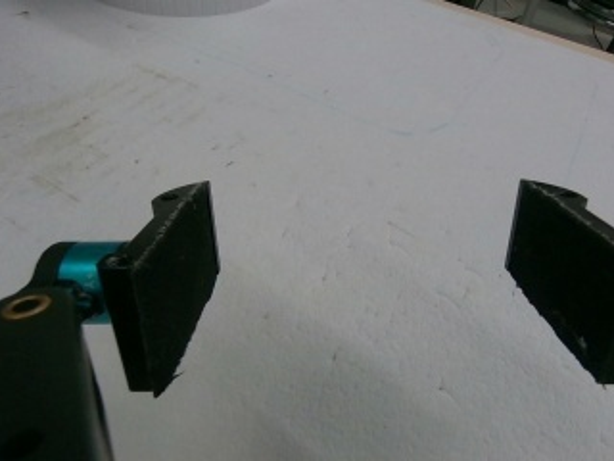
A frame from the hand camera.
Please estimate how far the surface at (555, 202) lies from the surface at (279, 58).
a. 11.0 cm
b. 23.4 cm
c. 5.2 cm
b
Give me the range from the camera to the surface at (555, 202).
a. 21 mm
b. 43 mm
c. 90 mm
c
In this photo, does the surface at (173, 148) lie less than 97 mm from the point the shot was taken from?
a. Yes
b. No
b
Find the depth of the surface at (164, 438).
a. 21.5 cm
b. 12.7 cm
b
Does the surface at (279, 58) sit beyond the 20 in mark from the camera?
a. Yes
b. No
b
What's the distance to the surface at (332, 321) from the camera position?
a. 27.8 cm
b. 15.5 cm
b
